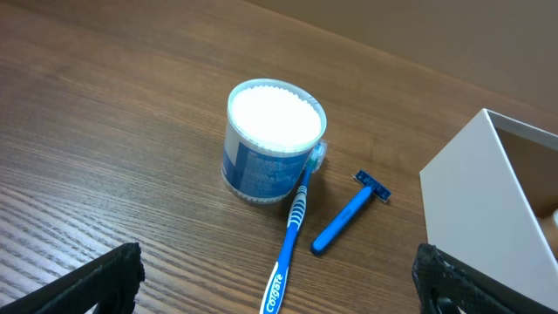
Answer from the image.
Aligning the TCP with the blue razor at pixel column 343, row 218 requires a shift to the right.
The white-lidded blue jar at pixel column 275, row 139 sits 13.0 cm from the gripper's fingertips.
To grasp the blue toothbrush at pixel column 292, row 235, the jaws have to slide right.
